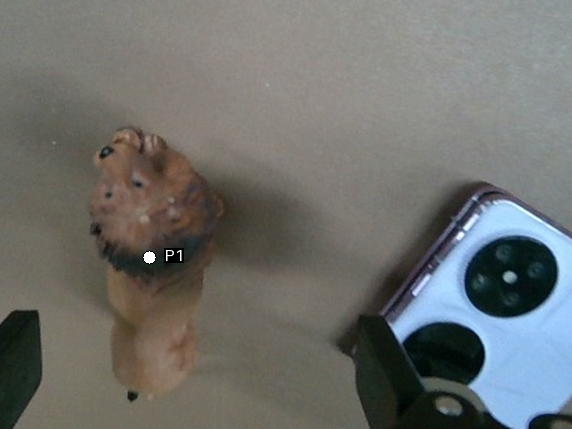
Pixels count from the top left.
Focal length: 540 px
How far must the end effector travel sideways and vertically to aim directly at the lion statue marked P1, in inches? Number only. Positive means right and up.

(-0.4, 1.5)

